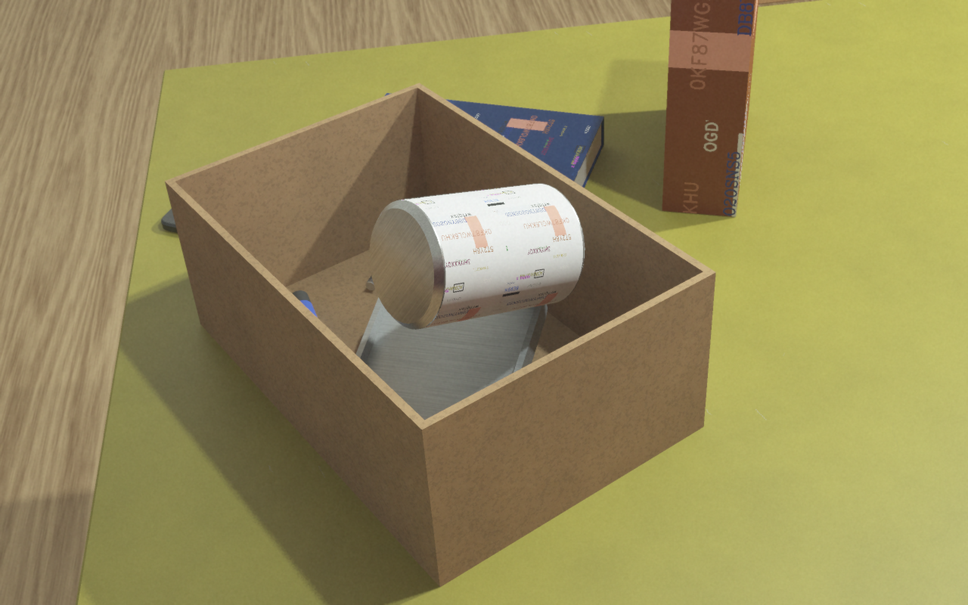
please estimate depth for the can @ column 475, row 254
26.9 in
So is pixel column 143, row 237 further from the camera than 90 in, would you say? Answer yes or no.
No
How far is the can @ column 475, row 254 away from pixel column 397, row 514?
6.0 in
How far is pixel column 7, row 581 away from pixel column 143, row 237?
34.1 in
What's the z-distance of pixel column 828, row 74 from the camera?
43.9 in
If you measured straight from pixel column 182, row 197 to pixel column 519, row 68 with a ruler, what would you get?
18.1 in
Which is the far one, pixel column 7, row 581 or pixel column 397, row 514?
Pixel column 7, row 581
